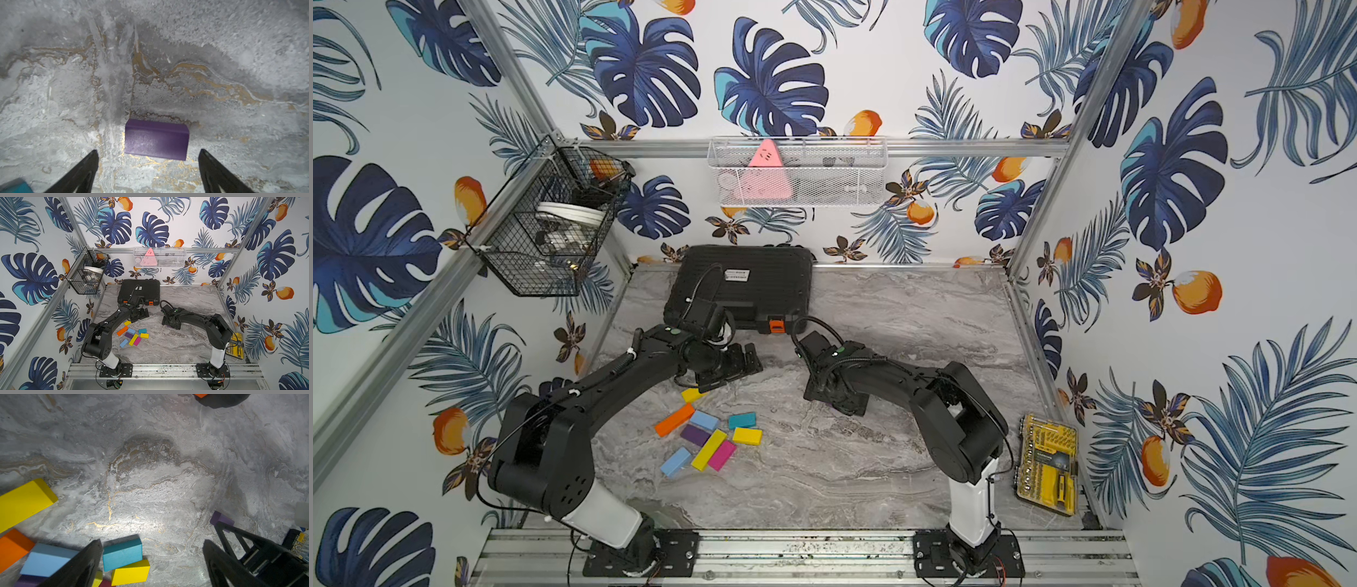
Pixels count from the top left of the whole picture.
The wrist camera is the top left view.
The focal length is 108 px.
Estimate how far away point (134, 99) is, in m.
0.115
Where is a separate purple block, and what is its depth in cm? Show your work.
Position in the image: (156, 139)
Edges: (125, 136), (188, 142)
Size in the image = √((188 − 125)² + (142 − 136)²) = 63 px
True size ≈ 6.0 cm
Depth = focal length × true size / size in the image = 108 × 6.0 / 63 = 10.3 cm
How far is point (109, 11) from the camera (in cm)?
10.3
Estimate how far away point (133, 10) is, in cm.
10.1
